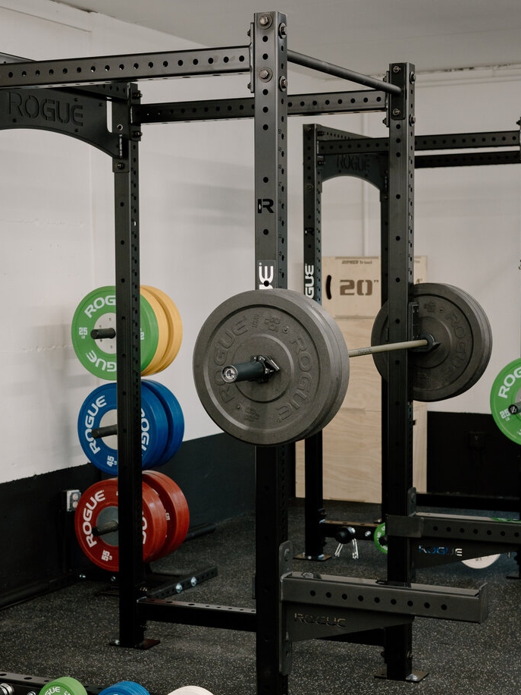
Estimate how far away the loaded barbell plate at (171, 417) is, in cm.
447.7
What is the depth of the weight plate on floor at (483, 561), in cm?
493.4
